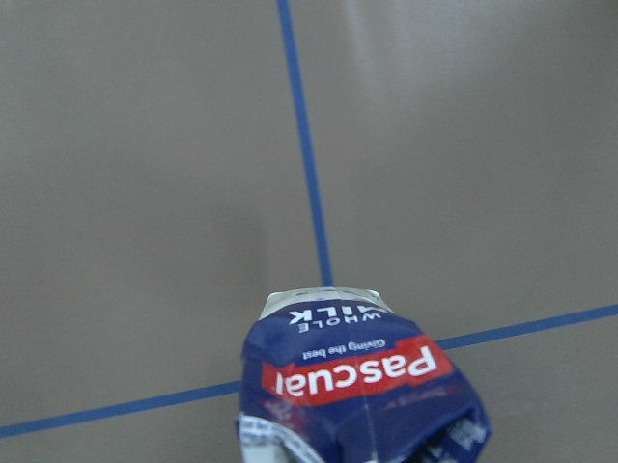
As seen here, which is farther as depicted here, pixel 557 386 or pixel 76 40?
pixel 557 386

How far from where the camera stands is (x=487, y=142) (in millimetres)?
411

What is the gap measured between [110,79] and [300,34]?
170mm

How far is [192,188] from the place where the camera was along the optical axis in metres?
0.395

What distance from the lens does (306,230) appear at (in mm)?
402

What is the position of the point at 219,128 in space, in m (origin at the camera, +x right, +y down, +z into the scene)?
(-0.079, -0.093, 0.395)

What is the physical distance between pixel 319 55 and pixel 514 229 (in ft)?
0.781

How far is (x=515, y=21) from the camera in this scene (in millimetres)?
410

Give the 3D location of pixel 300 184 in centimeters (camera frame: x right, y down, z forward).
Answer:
(-0.8, -4.4, 40.1)

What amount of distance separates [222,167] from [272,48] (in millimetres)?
114

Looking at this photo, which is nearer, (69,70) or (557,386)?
(69,70)

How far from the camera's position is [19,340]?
0.390 m

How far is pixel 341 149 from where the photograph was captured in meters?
0.402

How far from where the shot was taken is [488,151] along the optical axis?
41.2cm

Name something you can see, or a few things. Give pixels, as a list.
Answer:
- carton [361, 386]

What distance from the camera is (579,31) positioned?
0.414 m

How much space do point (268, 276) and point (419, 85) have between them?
0.219 meters
